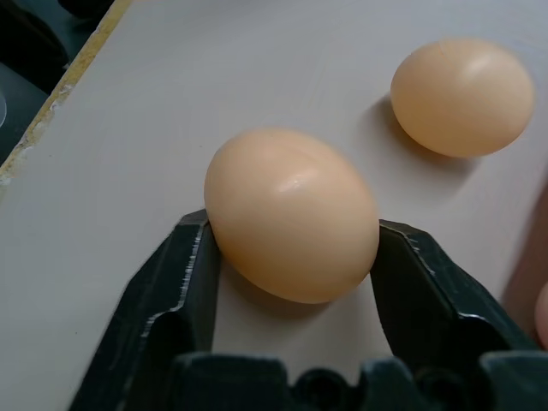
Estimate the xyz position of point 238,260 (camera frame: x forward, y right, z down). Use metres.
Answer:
(0.082, -0.008, 0.014)

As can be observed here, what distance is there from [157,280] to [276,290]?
0.095 feet

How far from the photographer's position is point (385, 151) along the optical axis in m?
0.123

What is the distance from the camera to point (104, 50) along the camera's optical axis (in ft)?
0.404

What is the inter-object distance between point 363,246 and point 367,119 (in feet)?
0.215

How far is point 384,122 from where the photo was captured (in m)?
0.128

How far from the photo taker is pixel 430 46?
0.110m

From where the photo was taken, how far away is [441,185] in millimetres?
121

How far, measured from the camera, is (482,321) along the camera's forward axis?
58 millimetres

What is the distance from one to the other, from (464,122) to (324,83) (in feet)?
0.170

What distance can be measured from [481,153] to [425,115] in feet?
0.081

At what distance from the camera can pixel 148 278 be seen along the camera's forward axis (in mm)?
66

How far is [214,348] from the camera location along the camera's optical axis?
8.7cm

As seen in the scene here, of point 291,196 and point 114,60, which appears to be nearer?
point 291,196

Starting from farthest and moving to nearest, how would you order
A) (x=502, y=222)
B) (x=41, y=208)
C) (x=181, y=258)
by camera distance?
(x=502, y=222), (x=41, y=208), (x=181, y=258)

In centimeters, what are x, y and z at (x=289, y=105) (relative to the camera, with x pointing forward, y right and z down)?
(12.4, 0.7, -3.6)

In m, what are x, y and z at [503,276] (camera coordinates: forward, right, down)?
(0.110, 0.076, 0.024)

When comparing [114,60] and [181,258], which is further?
[114,60]

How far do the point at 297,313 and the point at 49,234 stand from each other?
7.2 centimetres

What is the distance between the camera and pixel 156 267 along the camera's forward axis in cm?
6.8

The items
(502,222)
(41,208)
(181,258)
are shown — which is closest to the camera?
(181,258)

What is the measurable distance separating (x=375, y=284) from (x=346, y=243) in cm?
2.3
